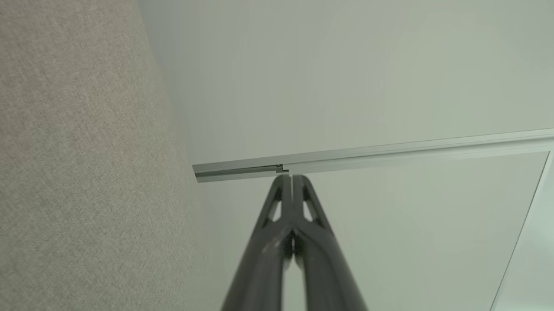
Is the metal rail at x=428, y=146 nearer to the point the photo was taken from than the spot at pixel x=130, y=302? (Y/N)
N.
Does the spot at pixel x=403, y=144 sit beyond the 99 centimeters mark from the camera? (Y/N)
N.
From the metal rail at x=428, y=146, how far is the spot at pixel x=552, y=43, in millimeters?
279 millimeters.
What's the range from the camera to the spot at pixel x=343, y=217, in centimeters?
69.5 centimeters.
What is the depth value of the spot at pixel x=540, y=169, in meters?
0.592 meters.
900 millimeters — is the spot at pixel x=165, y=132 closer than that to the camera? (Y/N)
Y.
